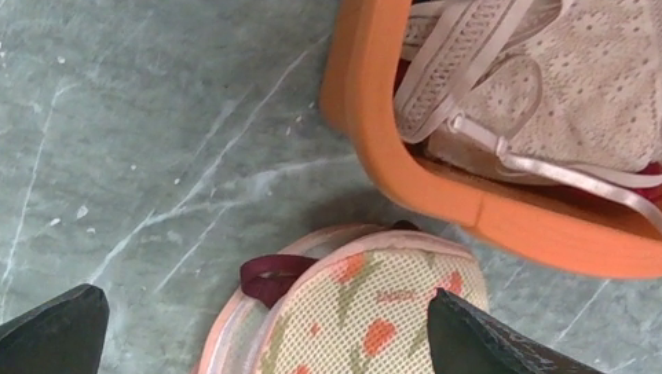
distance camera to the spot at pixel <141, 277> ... 299mm
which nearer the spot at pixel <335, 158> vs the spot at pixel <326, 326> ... The spot at pixel <326, 326>
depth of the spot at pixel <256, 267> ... 292mm
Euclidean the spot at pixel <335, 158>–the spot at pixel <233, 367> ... 130mm
